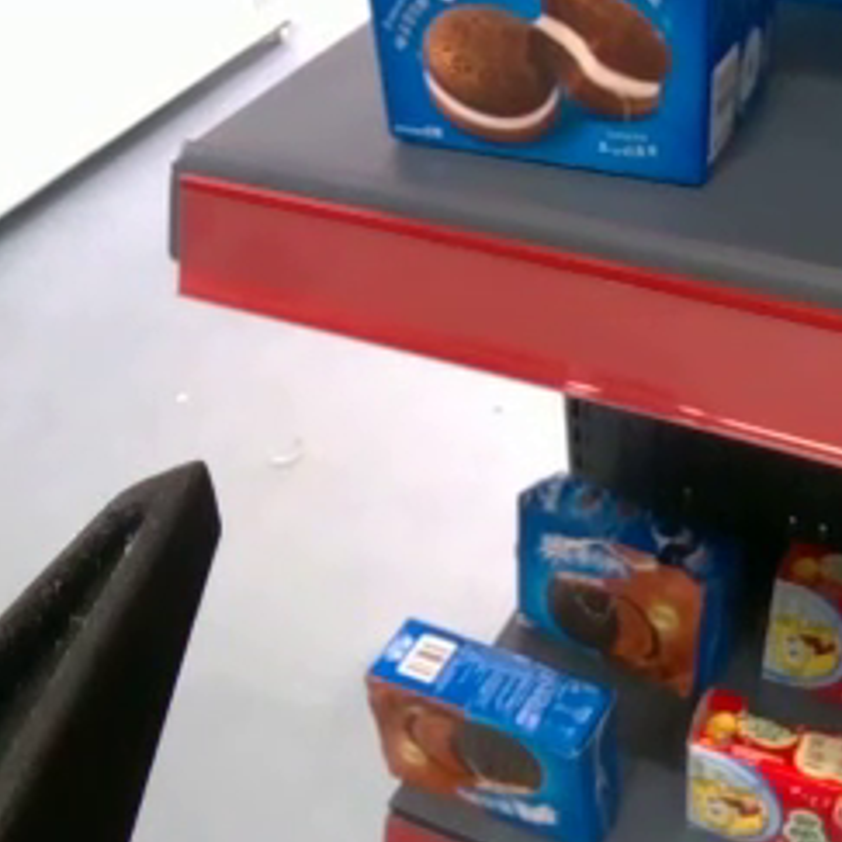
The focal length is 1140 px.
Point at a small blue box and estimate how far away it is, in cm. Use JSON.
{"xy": [490, 725], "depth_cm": 58.7}
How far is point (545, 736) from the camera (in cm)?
57.7
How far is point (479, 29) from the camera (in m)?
0.333
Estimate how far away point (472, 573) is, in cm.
150.3
